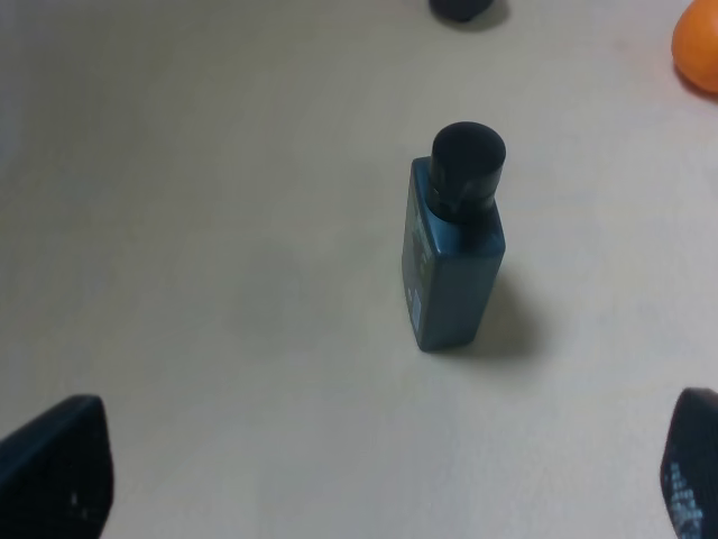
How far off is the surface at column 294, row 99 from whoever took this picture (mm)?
I'd say 498 mm.
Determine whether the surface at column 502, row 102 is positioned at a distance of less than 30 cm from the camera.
No
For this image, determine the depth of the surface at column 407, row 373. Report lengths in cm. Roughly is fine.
Maybe 39 cm.
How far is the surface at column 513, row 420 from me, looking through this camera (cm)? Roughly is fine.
Its depth is about 37 cm.
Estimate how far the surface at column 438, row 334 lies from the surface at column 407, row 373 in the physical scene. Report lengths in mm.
I get 31 mm.
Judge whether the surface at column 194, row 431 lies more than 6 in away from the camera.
Yes
